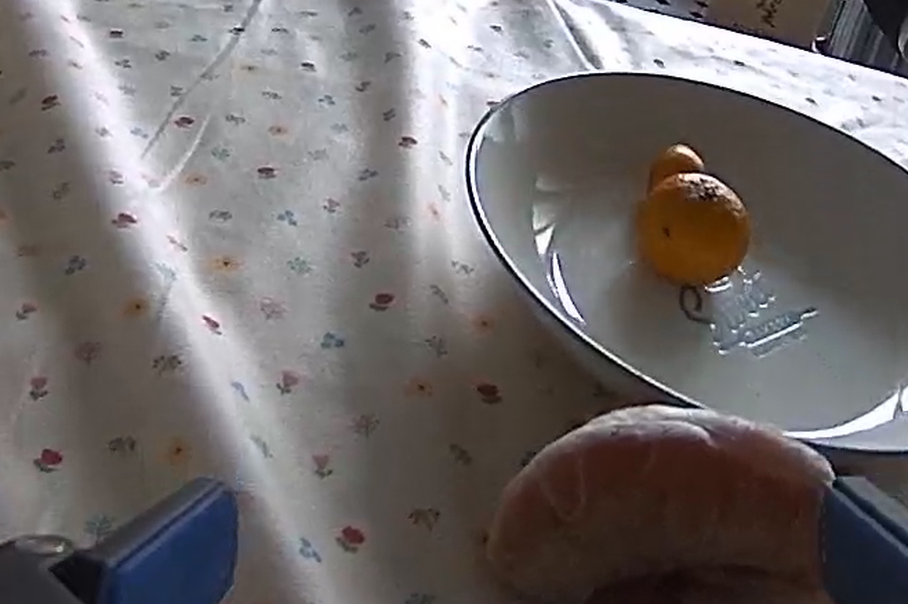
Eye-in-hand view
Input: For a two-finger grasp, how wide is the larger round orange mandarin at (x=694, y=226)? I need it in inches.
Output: approximately 1.6 inches
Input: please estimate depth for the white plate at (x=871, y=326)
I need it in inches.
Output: approximately 14.8 inches
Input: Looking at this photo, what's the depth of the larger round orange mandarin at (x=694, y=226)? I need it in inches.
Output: approximately 14.1 inches
